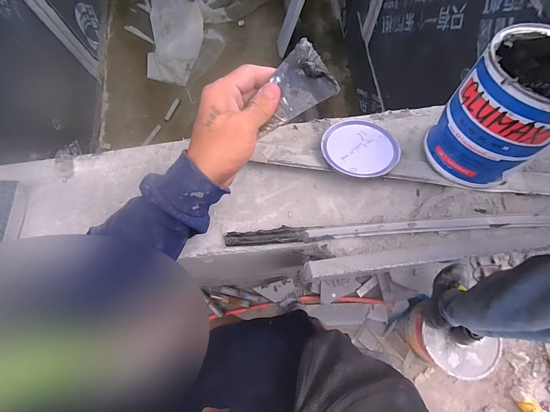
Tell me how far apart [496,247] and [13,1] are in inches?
65.10

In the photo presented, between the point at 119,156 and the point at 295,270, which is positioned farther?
the point at 295,270

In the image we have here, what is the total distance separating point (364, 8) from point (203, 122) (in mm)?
1481

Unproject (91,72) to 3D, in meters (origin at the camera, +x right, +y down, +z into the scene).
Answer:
(-0.956, -0.692, 1.496)

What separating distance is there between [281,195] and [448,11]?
842mm

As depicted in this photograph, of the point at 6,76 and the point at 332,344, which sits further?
the point at 6,76

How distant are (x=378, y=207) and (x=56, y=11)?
1.701 m

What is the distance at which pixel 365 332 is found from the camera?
132.7 cm

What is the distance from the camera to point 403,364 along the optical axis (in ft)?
4.157

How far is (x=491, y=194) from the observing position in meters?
0.326

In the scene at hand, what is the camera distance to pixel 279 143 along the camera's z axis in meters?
0.373

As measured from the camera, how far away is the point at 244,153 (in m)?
0.254

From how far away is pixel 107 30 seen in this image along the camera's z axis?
1692 millimetres

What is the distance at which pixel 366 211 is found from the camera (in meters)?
0.347

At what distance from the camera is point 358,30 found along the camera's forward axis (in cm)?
145.0

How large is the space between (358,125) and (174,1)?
1925 millimetres

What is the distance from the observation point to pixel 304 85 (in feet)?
0.863

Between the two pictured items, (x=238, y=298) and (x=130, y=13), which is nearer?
(x=238, y=298)

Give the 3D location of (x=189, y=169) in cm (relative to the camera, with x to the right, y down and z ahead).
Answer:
(-7.5, -3.2, 25.1)

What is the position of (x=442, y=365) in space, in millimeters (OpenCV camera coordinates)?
(636, 605, 1093)

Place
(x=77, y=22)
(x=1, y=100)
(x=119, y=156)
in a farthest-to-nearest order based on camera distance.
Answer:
(x=77, y=22)
(x=1, y=100)
(x=119, y=156)

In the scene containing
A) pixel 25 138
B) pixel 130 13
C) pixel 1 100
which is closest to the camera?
pixel 1 100

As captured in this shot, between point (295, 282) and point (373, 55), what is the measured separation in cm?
111.5
